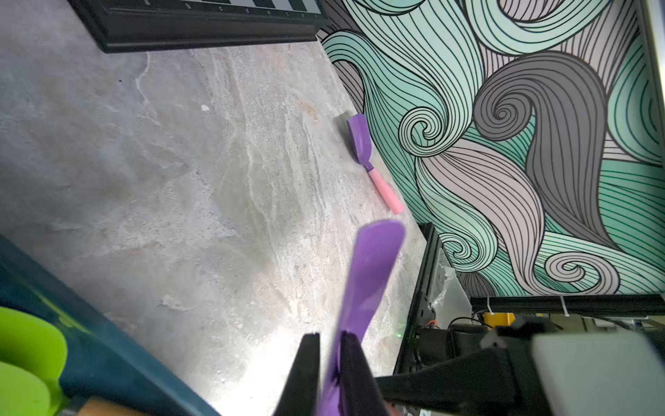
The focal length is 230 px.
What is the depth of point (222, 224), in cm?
24.1
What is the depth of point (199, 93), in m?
0.261
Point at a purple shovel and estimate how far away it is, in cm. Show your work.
Pixel: (358, 127)
Opposite edges: (352, 116), (394, 214)
Span in pixels = √((394 - 352)² + (214 - 116)²) = 107 px
True span ≈ 19.7 cm
Depth = focal length · true span / span in pixels = 230 · 19.7 / 107 = 42.3 cm
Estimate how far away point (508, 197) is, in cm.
52.6
